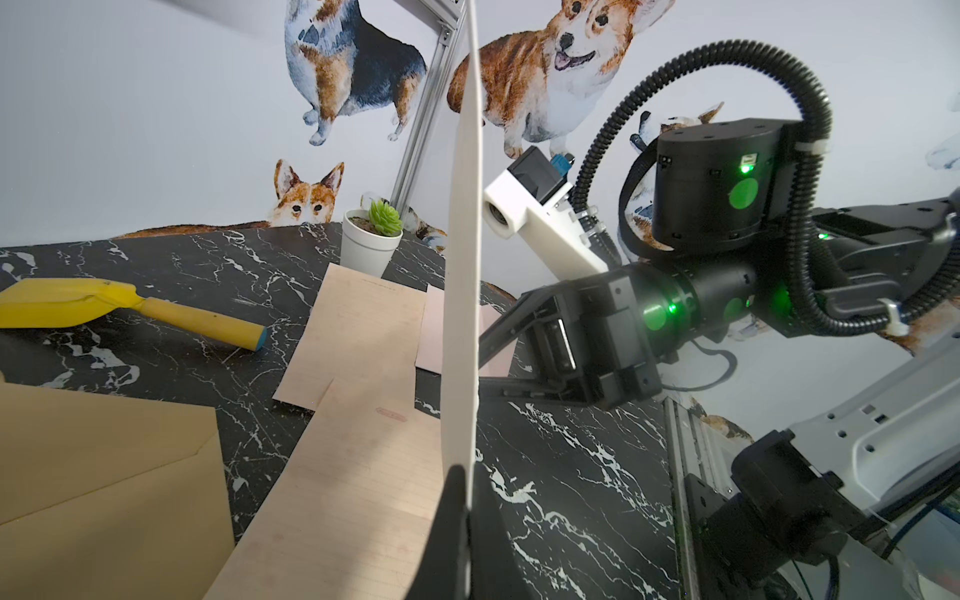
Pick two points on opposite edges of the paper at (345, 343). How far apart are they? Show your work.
Physical size ≈ 13.6 cm
Opposite edges: (304, 331), (414, 365)
Size in pixels = √((414 - 304)² + (365 - 331)²) = 115 px
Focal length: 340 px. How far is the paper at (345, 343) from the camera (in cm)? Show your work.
Depth = focal length × physical size / size in pixels = 340 × 13.6 / 115 = 40.2 cm
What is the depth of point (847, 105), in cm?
46.2
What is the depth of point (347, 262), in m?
0.516
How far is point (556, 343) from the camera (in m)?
0.178
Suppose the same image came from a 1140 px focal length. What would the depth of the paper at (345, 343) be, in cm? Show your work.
Depth = focal length × physical size / size in pixels = 1140 × 13.6 / 115 = 134.8 cm
